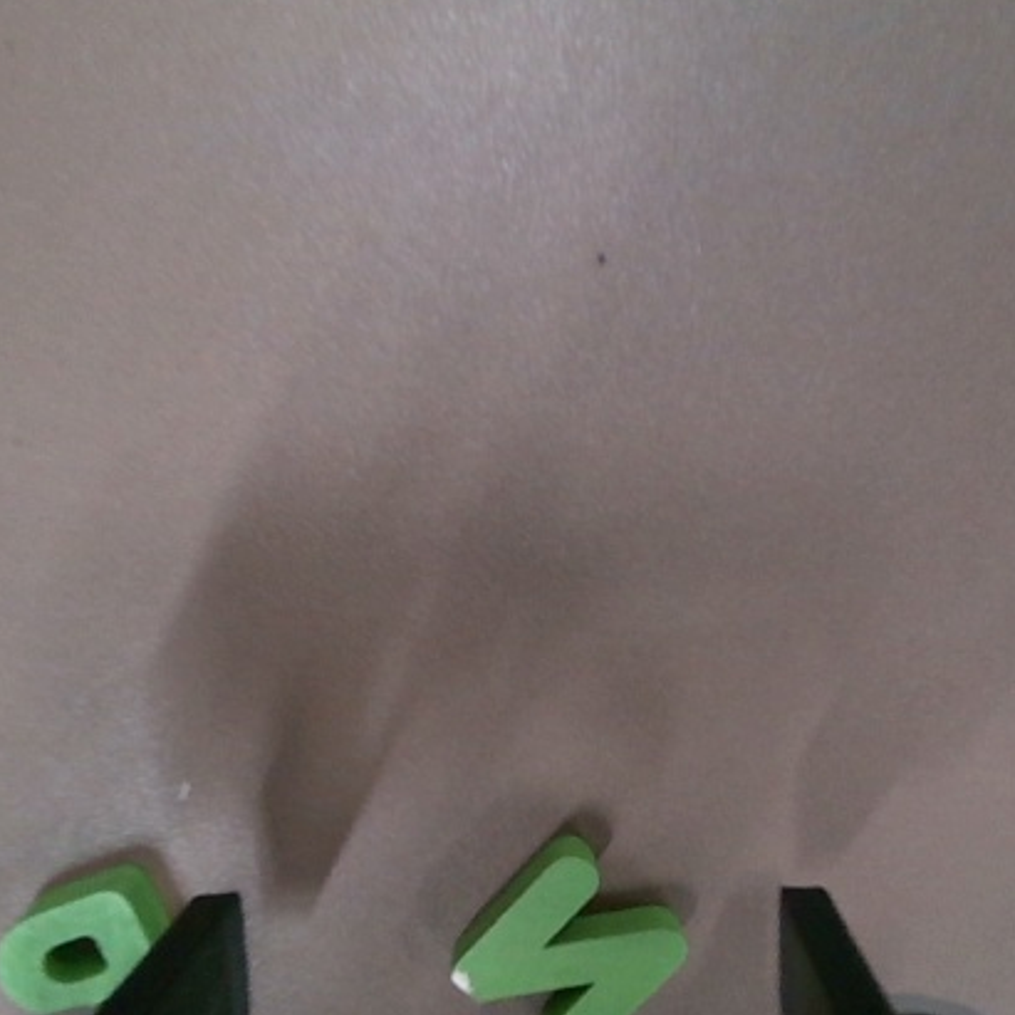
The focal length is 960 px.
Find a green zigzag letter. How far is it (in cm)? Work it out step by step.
Position in the image: (578, 949)
Endpoints: (498, 895), (637, 1006)
Span in pixels = √((637 - 498)² + (1006 - 895)²) = 178 px
True span ≈ 3.1 cm
Depth = focal length · true span / span in pixels = 960 · 3.1 / 178 = 16.7 cm
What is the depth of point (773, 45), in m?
0.141
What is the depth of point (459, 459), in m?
0.149
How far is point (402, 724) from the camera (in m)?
0.157
